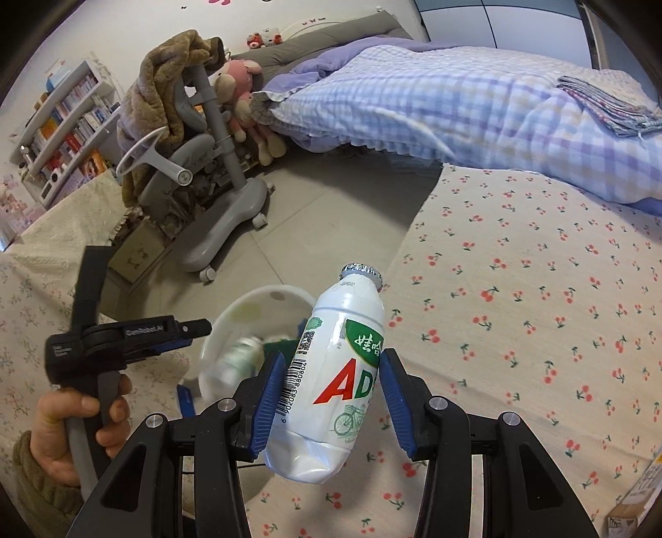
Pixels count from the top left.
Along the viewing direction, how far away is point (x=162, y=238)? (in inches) Roughly 55 inches.
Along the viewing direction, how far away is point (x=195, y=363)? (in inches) Roughly 29 inches.
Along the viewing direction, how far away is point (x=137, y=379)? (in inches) Roughly 19 inches.
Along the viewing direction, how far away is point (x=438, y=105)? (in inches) Roughly 15 inches.
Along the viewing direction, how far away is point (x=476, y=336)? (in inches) Roughly 7 inches.
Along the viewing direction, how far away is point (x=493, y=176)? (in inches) Roughly 11 inches.
